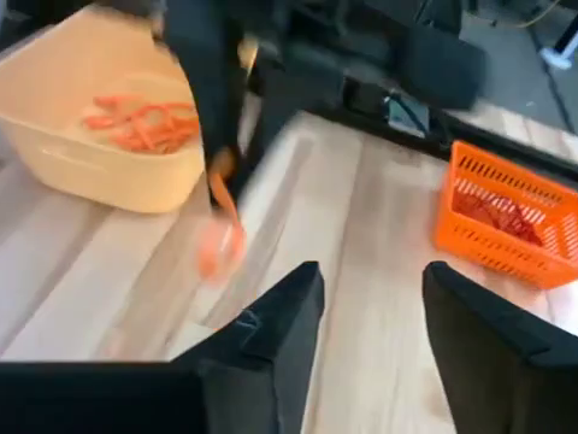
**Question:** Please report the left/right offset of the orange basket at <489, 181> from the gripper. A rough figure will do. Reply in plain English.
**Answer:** 0.15 m to the right to line up with the orange basket at <489, 181>.

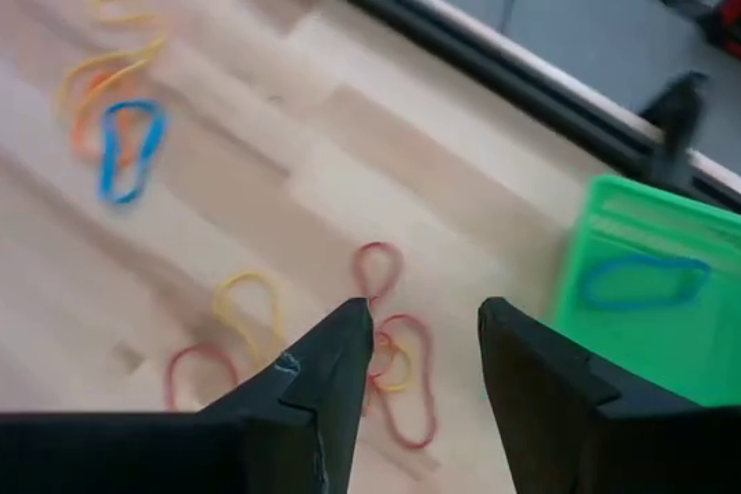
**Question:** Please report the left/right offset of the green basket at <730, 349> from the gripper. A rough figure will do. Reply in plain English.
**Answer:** 0.19 m to the right to line up with the green basket at <730, 349>.

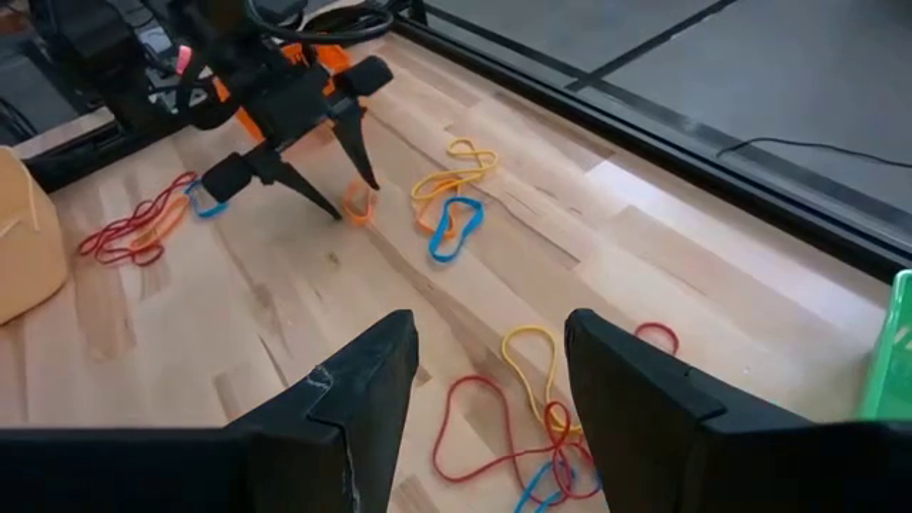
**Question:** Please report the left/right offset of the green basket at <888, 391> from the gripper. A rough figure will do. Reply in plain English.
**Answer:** 0.20 m to the right to line up with the green basket at <888, 391>.

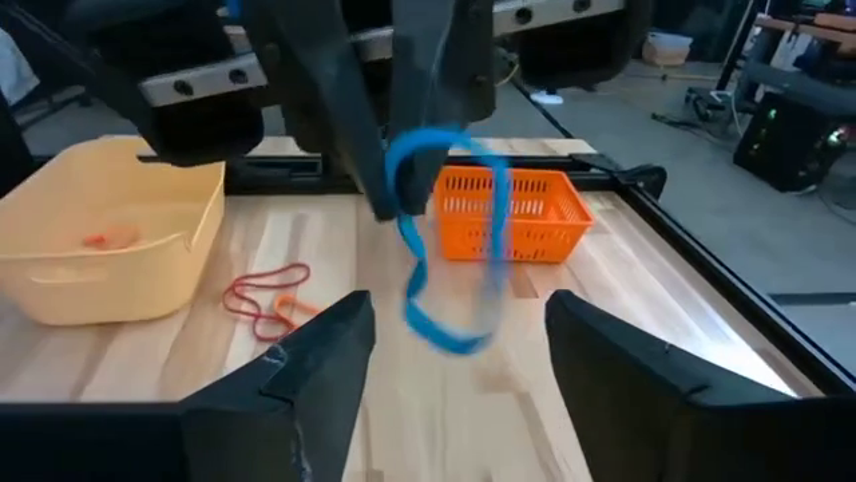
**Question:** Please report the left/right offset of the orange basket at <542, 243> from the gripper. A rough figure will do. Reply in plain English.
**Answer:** 0.10 m to the right to line up with the orange basket at <542, 243>.

